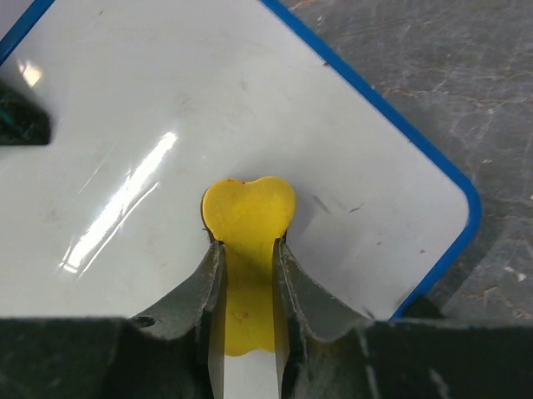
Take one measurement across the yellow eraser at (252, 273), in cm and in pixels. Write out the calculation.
Real size ≈ 6.6 cm
Edges: (247, 182), (257, 348)
Apparent size = √((257 − 247)² + (348 − 182)²) = 166 px
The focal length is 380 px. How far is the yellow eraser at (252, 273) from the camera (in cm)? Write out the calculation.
Depth = focal length × real size / apparent size = 380 × 6.6 / 166 = 15.1 cm
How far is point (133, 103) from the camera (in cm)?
15.8
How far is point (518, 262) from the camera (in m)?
0.179
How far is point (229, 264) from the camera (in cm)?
14.4
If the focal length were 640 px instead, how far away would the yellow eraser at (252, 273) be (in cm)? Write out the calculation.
Depth = focal length × real size / apparent size = 640 × 6.6 / 166 = 25.4 cm
